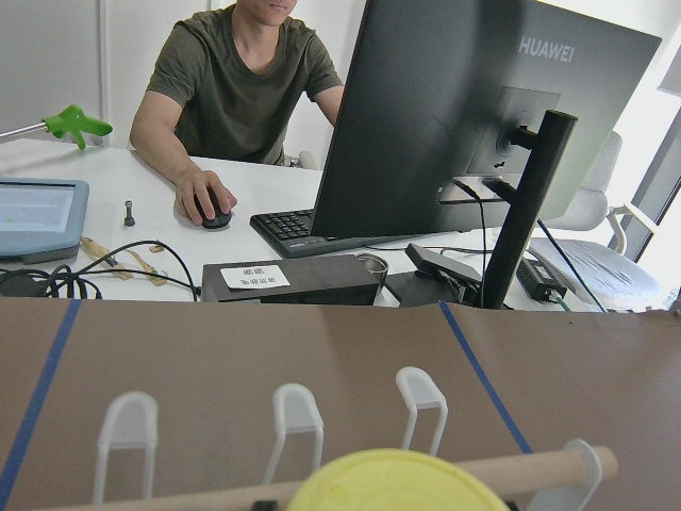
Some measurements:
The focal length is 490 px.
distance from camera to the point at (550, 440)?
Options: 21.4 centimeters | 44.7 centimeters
44.7 centimeters
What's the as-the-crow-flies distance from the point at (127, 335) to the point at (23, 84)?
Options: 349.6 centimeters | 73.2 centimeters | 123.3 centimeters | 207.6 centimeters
207.6 centimeters
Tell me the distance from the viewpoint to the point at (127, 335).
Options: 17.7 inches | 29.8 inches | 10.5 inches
17.7 inches
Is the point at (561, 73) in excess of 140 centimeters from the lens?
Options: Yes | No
No
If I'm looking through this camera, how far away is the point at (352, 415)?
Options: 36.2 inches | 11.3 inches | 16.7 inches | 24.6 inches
16.7 inches
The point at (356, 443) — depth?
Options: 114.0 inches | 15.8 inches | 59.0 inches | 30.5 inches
15.8 inches
